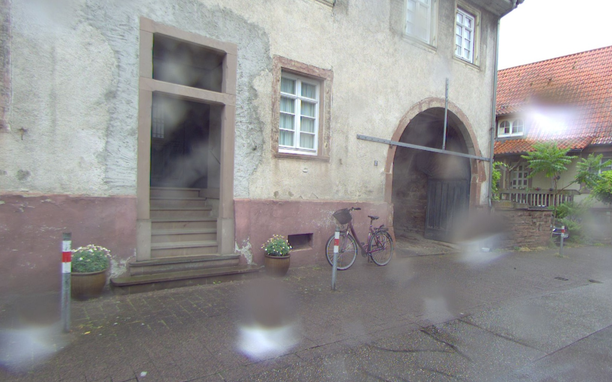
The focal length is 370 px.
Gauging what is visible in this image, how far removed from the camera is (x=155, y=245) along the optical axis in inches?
225

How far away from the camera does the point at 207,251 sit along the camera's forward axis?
242 inches

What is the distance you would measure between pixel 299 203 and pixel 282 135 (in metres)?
1.30

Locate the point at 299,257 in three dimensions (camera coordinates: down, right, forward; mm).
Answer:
(1205, -111, 6967)

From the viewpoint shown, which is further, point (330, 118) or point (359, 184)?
point (359, 184)

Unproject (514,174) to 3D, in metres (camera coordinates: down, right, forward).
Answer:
(-0.87, 11.34, 19.94)

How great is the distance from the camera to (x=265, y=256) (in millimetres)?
6223

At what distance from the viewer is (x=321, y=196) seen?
7.34 m

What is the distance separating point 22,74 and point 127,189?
1.74m

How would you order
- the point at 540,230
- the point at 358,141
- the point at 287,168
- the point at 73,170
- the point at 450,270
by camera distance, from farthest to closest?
1. the point at 540,230
2. the point at 358,141
3. the point at 450,270
4. the point at 287,168
5. the point at 73,170

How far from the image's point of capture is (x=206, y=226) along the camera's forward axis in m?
6.53

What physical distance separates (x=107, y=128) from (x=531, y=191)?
20.1m

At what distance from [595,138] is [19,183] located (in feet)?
68.9

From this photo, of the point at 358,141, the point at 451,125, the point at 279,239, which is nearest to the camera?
the point at 279,239

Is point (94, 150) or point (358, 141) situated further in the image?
point (358, 141)

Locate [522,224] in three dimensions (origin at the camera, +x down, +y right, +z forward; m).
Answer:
(1.04, 7.03, 11.81)

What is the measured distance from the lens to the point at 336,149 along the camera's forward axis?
7.59 meters

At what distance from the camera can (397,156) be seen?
13187 mm

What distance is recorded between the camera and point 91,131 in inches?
199

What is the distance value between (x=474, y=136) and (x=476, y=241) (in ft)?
9.69

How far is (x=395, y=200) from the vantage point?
1321cm

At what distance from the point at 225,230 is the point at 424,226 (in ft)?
25.4

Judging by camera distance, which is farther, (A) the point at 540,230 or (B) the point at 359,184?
(A) the point at 540,230
